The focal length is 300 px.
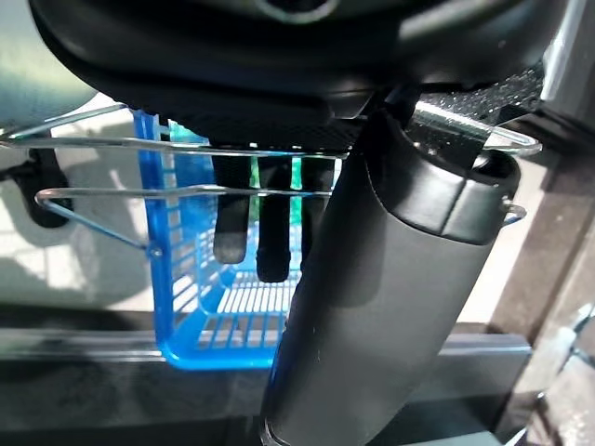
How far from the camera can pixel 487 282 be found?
34.73 inches

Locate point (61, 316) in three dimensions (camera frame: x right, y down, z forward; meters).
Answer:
(-0.460, 0.184, 0.569)

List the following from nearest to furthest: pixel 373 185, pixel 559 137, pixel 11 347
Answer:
pixel 373 185 < pixel 11 347 < pixel 559 137

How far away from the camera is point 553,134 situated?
689 mm

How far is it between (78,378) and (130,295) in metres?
0.166

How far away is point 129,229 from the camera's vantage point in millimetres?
580

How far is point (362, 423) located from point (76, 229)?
0.641 metres

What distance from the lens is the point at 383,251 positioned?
0.214 ft

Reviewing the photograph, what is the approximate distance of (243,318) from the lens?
14.52 inches

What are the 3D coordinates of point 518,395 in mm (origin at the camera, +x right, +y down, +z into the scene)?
(601, 497, 843)

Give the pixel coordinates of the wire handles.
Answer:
[112,144]

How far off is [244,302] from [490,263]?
77.6cm

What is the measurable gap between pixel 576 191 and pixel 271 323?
0.868 m

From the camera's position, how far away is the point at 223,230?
0.528 feet

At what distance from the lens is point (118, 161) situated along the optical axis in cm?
54.6

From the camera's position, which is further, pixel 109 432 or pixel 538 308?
pixel 538 308

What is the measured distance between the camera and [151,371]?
0.513 m

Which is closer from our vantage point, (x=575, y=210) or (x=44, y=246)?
(x=44, y=246)
